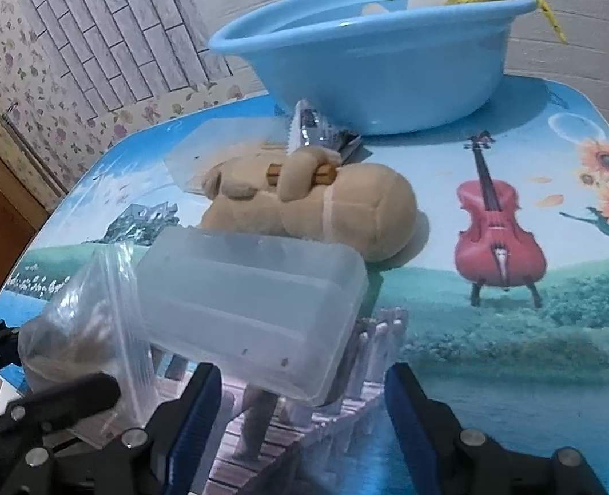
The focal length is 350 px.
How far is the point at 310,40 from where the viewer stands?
0.153 meters

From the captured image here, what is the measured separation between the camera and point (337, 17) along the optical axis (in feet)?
1.027

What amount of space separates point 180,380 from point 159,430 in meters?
0.078

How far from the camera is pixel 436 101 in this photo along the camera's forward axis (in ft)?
0.642

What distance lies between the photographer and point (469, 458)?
2.47 inches

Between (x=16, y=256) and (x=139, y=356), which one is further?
(x=16, y=256)

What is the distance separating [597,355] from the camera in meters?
0.099

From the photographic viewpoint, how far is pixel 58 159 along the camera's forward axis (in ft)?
4.248

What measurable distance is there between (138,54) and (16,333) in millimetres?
955

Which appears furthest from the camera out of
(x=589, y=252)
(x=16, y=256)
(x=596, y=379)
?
(x=16, y=256)

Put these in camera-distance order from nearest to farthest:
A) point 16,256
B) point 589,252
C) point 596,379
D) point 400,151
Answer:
point 596,379 → point 589,252 → point 400,151 → point 16,256

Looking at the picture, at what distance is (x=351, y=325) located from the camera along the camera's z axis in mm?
128

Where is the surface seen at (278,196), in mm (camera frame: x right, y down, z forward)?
(-12, -23, 155)

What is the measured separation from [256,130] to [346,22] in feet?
0.368

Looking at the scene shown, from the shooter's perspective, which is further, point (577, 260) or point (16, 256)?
point (16, 256)

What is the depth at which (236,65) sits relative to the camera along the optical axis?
2.629 feet

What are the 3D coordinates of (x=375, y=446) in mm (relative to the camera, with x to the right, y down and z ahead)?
(26, 70, 108)

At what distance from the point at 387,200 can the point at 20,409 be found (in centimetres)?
17.0

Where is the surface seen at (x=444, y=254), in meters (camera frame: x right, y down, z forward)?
(0.066, 0.002, 0.156)

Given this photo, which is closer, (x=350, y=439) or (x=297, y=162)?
(x=350, y=439)

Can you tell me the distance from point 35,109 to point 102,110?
414mm

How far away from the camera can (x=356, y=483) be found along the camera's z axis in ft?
0.329

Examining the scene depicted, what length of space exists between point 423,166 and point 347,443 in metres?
0.163
